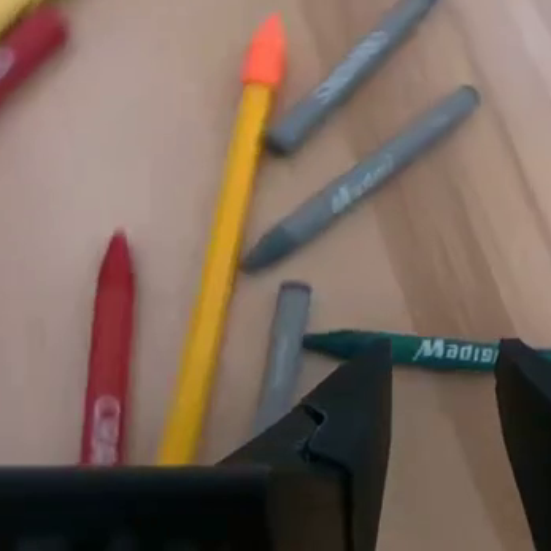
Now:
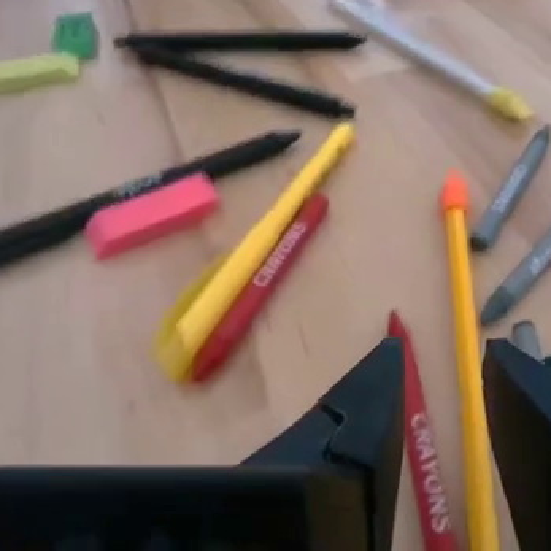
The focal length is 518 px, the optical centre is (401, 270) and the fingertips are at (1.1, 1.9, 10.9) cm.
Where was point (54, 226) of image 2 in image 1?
out of view
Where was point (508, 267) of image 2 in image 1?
[307, 191]
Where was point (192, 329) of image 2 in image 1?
out of view
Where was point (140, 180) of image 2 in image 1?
out of view
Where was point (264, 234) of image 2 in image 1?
out of view
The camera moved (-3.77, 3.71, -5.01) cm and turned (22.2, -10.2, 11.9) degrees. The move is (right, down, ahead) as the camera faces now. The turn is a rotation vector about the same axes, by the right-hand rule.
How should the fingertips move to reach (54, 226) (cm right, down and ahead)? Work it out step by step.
Match in image 1: out of view, so can't triangulate
Depth by eye ≈ 19.5 cm
Right of the camera = (x - centre x) · depth / focal length = (54 - 401) · 19.5 / 518 = -13.1 cm
Down from the camera = (y - centre y) · depth / focal length = (226 - 270) · 19.5 / 518 = -1.7 cm
Offset = (right, down, depth) - fingertips = (-13.1, -1.7, 19.5) - (1.1, 1.9, 10.9) = (-14.2, -3.6, 8.6) cm
If I closed now, would that point be between the fingertips? no
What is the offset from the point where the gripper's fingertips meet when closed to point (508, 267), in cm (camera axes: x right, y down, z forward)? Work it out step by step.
Match in image 1: (307, 191)
Lens distortion: small
Without the rotation = (307, 191) rotated by (-22.2, 10.2, -11.9) degrees = (407, 405)
Shift in y = 405 - 267 = 138 px
Pixels from centre = 405 - 270 = 135 px
Depth = (focal length · move down - pixels from centre · move ahead) / shift = (518 · 3.71 - 135 · (-5.01)) / 138 = (1921.78 - (-676.35)) / 138 = 2598.13 / 138 = 18.8 cm
Right of the camera = (x - centre x) · depth / focal length = (508 - 401) · 18.8 / 518 = 3.9 cm
Down from the camera = (y - centre y) · depth / focal length = (267 - 270) · 18.8 / 518 = -0.1 cm
Offset = (right, down, depth) - fingertips = (3.9, -0.1, 18.8) - (1.1, 1.9, 10.9) = (2.8, -2.0, 7.9) cm
If I closed now, would that point be between the fingertips? no
